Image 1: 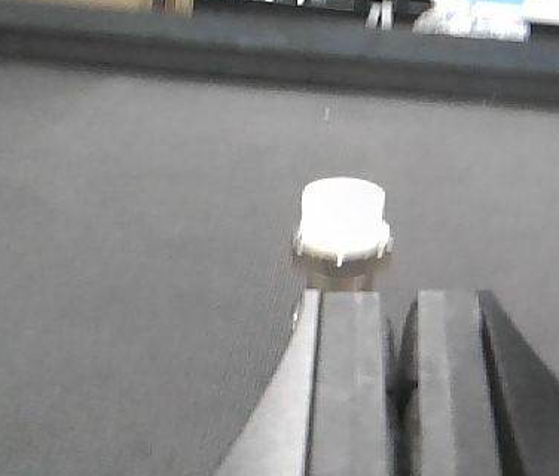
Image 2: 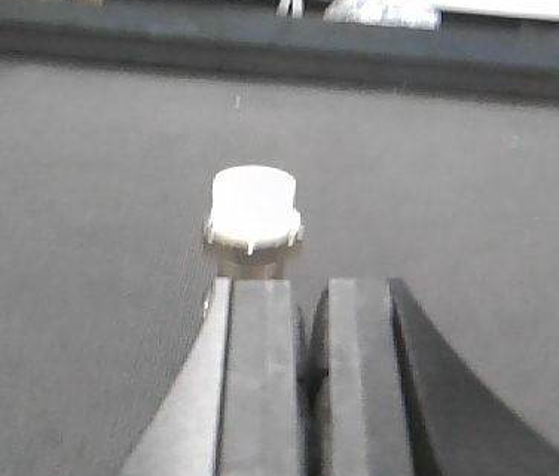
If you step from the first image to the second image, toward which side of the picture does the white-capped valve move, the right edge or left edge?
Left edge

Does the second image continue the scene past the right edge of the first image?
Yes

